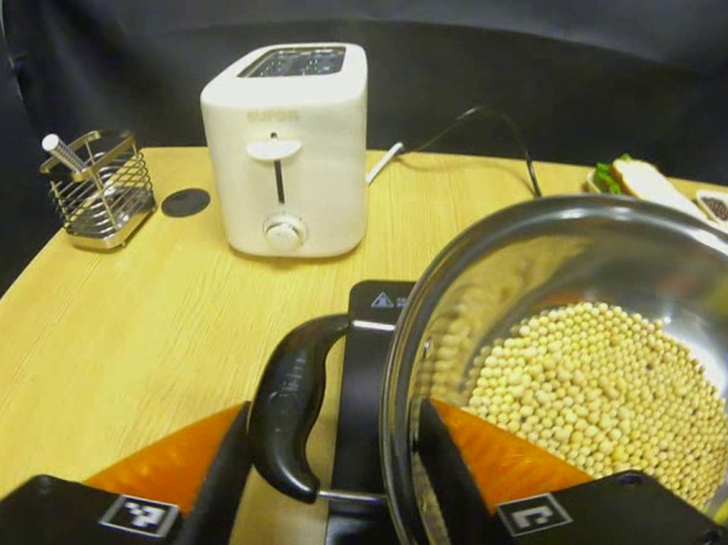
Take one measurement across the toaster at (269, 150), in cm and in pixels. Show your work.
Actual size ≈ 10.8 cm
Edges: (209, 150), (365, 150)
Size in pixels = 365 − 209 = 156 px
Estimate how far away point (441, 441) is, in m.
0.105
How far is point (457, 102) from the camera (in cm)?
51.9
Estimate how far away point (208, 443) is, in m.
0.106
